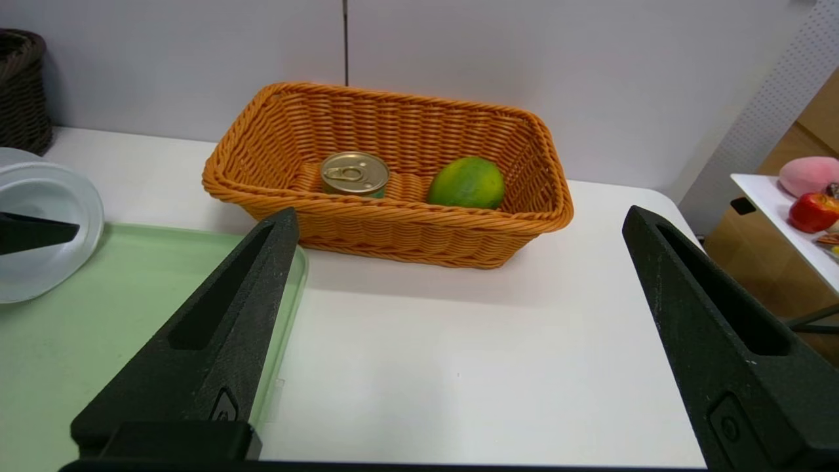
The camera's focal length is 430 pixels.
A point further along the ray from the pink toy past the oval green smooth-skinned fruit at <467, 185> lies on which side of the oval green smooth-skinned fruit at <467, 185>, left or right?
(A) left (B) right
(A)

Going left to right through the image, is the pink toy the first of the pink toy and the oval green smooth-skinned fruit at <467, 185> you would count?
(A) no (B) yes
(A)

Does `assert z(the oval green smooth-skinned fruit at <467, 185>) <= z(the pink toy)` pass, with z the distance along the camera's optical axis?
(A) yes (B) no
(A)

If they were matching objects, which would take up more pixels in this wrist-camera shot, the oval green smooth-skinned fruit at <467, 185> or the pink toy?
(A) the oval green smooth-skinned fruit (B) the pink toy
(A)

